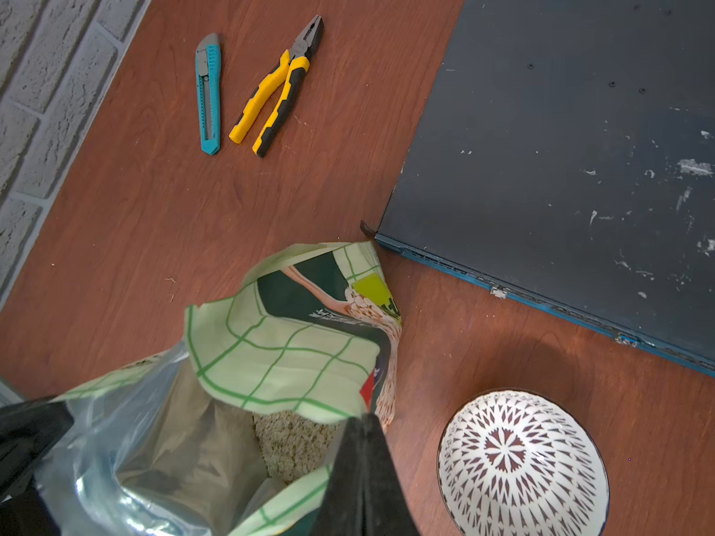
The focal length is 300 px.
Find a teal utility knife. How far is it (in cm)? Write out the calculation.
Position in the image: (209, 45)
Opposite edges: (208, 35), (208, 153)
Apparent size = 153 - 35 = 118 px
Real size ~ 16.2 cm
Distance = focal length * real size / apparent size = 300 * 16.2 / 118 = 41.2 cm
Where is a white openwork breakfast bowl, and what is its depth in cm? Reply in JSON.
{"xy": [522, 475], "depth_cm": 25.5}
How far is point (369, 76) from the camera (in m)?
0.367
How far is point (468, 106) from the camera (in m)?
0.289
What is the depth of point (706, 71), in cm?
25.2
